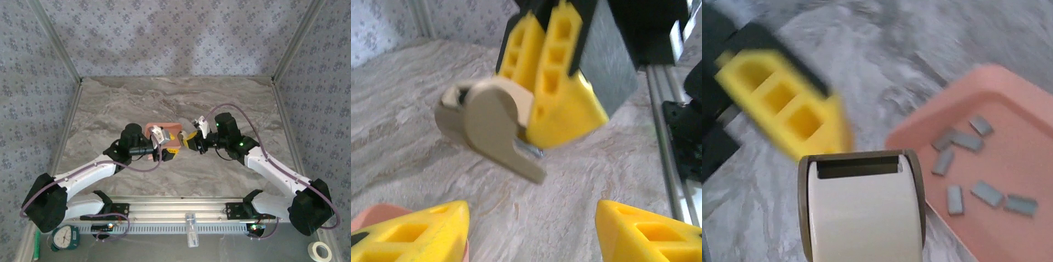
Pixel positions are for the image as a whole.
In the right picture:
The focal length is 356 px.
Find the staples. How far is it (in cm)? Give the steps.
Location: (988, 194)
Edge pixels: (975, 185), (1001, 202)
Apparent size = √((1001 - 975)² + (202 - 185)²) = 31 px
Physical size ≈ 2.6 cm
Distance = focal length · physical size / apparent size = 356 · 2.6 / 31 = 29.9 cm
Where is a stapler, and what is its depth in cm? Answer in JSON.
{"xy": [866, 231], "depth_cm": 7.0}
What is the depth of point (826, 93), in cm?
12.5
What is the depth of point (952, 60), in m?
0.41
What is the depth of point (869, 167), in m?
0.08
